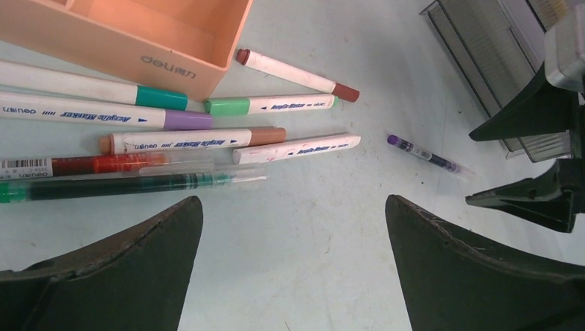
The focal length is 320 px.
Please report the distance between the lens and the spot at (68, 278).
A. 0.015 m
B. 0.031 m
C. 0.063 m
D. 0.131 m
C
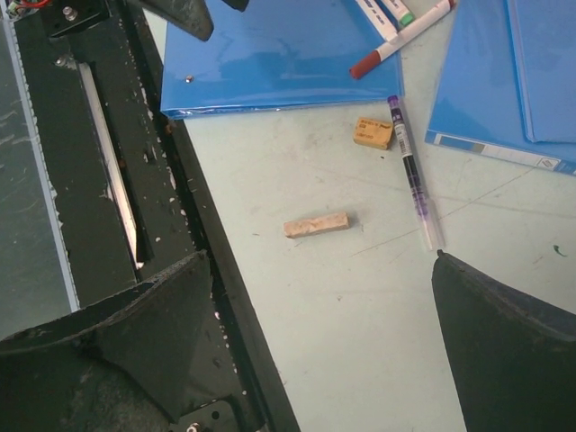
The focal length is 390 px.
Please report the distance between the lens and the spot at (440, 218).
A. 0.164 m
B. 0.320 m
B
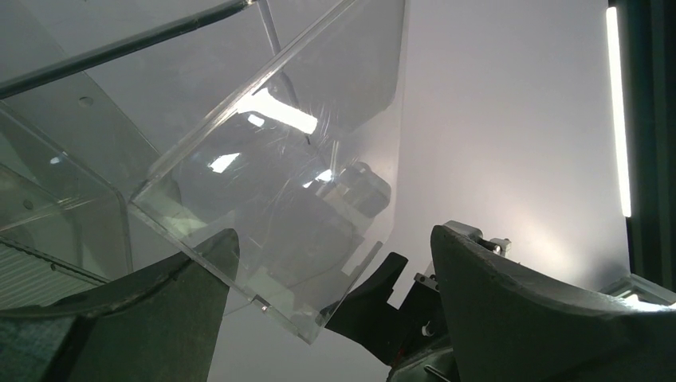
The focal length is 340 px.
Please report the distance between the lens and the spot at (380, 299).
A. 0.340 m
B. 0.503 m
A
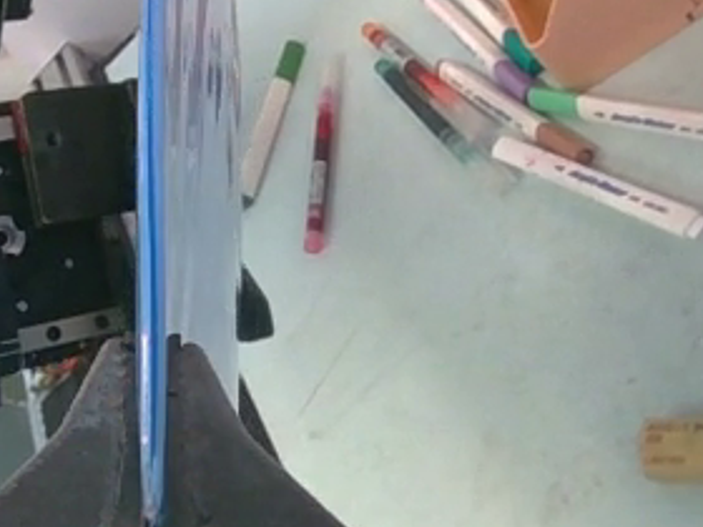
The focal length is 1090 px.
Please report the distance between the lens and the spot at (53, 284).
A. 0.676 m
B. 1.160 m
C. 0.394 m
C
